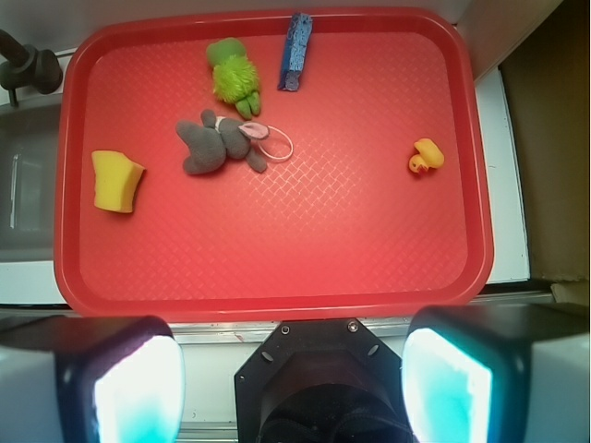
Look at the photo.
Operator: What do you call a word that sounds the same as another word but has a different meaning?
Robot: A word like that is called a homophone.
Operator: What distance is the surface at [244, 97] from the camera at (cm)? Say it as you would aloud.
Robot: Thirty centimetres
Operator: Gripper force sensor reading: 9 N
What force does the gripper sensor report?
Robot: It reports 9 N.
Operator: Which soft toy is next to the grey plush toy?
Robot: A fuzzy bright green toy is next to the grey plush toy.
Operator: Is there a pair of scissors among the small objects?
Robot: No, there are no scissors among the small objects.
Operator: From this vantage point, how far off is the sponge at pixel [116, 180] (cm)? Say it as you would aloud.
Robot: Twenty-nine centimetres
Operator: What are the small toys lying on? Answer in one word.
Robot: Tray
